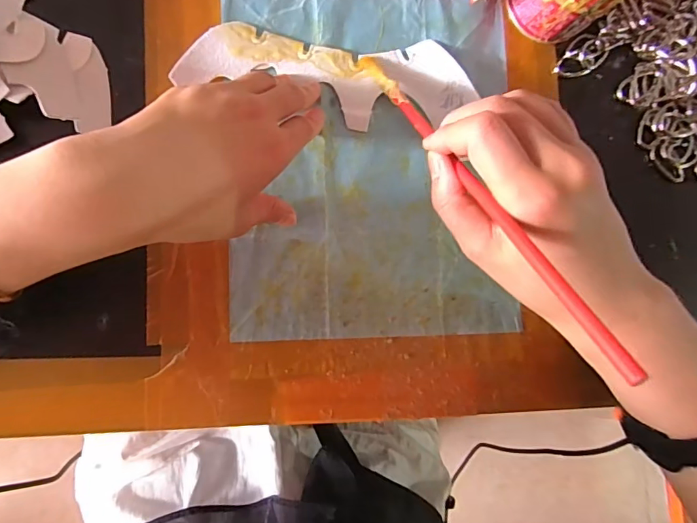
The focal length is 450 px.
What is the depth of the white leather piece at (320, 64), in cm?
30.4
